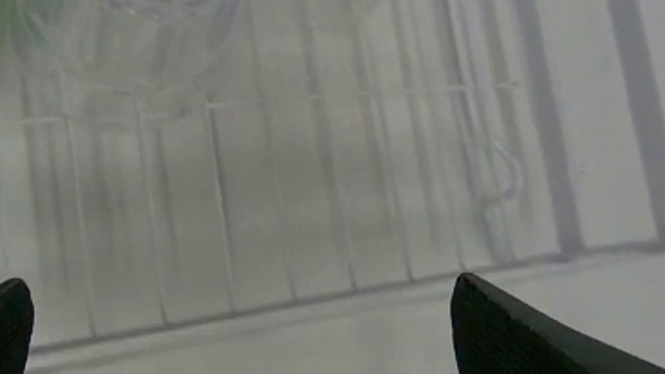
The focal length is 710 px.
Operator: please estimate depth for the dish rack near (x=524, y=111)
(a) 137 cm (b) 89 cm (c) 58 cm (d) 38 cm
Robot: (d) 38 cm
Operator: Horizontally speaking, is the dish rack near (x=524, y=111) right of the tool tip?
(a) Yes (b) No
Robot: (a) Yes
